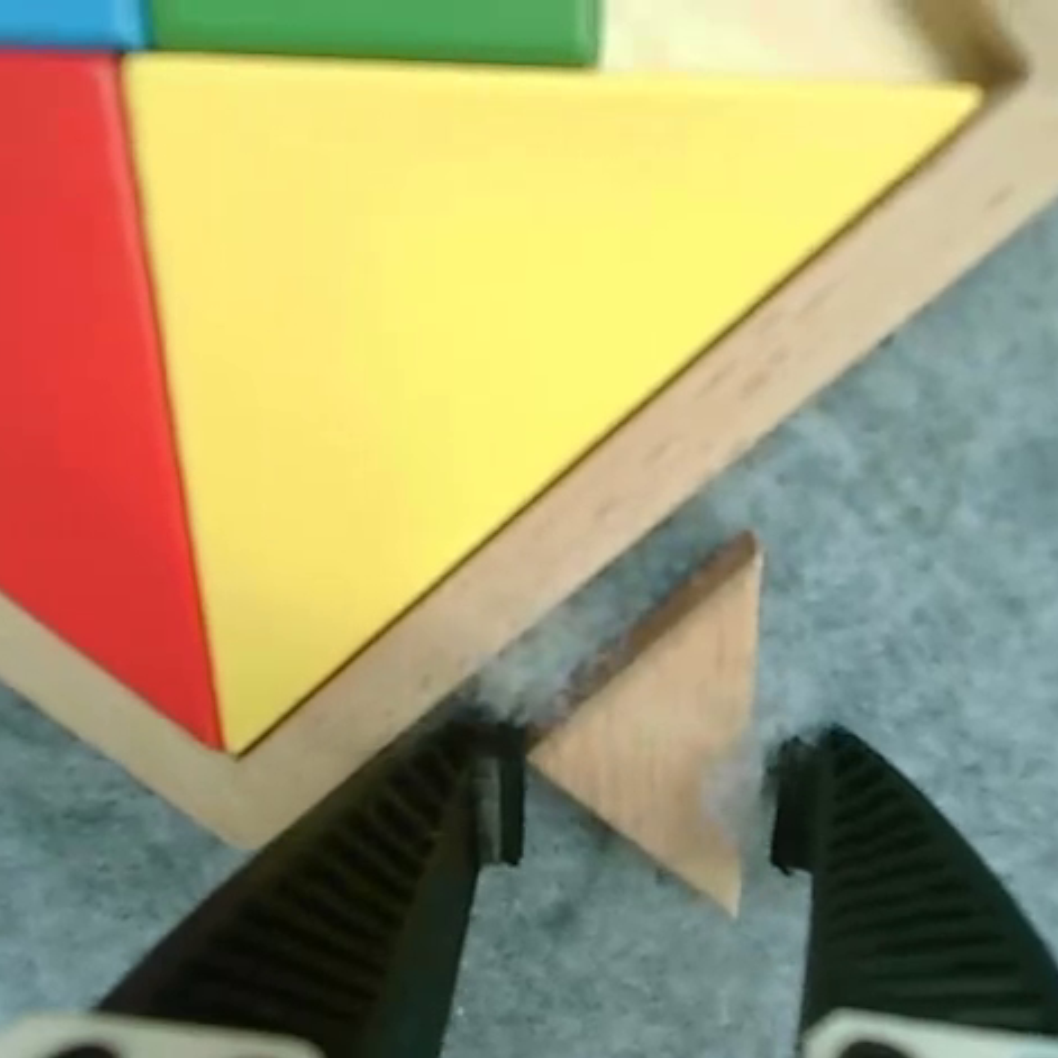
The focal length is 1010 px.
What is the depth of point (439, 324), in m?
0.090
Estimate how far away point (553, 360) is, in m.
0.091
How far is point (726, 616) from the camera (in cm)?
10.6
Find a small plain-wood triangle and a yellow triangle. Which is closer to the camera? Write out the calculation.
Small plain-wood triangle: pixel (663, 719), depth ≈ 11.3 cm
Yellow triangle: pixel (497, 295), depth ≈ 8.9 cm
Comparison: 8.9 < 11.3
Answer: yellow triangle
